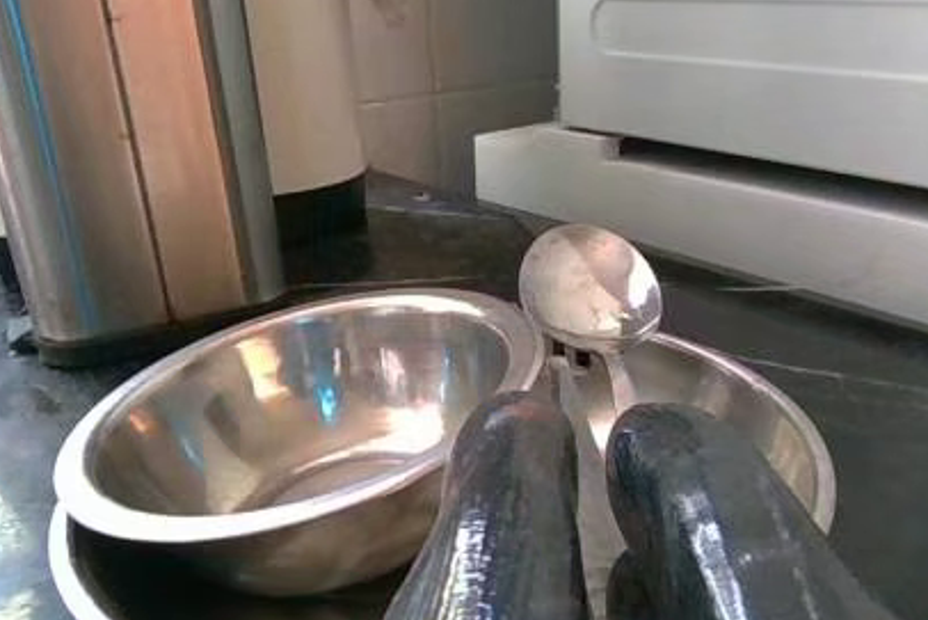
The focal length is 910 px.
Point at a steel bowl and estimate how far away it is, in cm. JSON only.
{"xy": [275, 454], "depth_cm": 25.0}
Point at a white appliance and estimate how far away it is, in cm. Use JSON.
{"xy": [894, 74], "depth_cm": 38.9}
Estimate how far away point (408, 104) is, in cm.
68.9
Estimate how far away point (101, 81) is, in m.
0.33
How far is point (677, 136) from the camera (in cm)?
49.8
